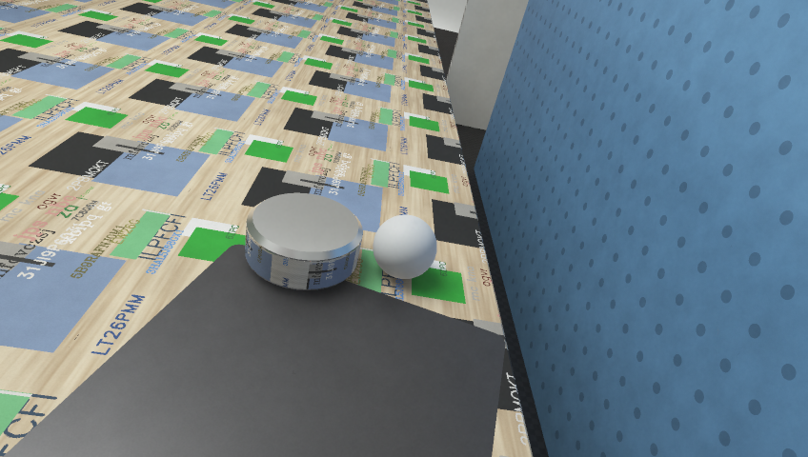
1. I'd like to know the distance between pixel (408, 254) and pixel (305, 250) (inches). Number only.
2.9
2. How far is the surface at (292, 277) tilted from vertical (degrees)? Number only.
0
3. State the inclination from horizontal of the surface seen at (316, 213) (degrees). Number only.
0
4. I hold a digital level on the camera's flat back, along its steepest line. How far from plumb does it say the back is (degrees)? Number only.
32
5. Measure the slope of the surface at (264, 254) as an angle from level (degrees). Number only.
89
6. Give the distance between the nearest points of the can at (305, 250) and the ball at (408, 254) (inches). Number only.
0.4
